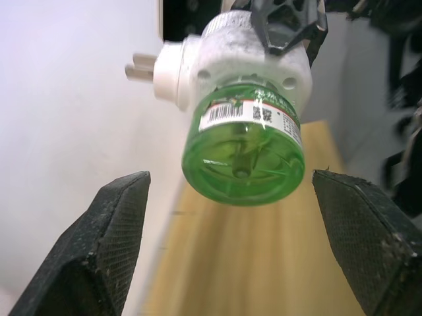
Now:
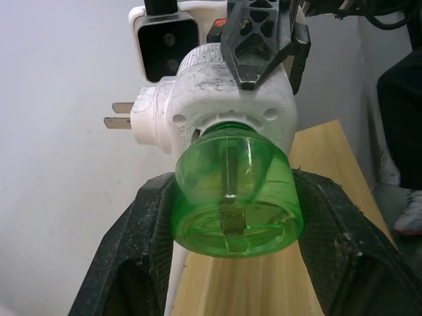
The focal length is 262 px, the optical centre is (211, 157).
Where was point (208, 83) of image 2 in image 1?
moved
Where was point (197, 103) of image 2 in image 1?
moved
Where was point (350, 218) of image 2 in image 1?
on the gripper
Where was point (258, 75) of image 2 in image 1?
moved
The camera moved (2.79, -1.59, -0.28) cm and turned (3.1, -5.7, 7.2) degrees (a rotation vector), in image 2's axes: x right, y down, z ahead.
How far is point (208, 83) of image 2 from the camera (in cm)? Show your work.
Match in image 1: it moved, so can't triangulate
Depth ~ 9.5 cm
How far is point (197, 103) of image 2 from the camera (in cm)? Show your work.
Match in image 1: it moved, so can't triangulate
Depth ~ 9.5 cm
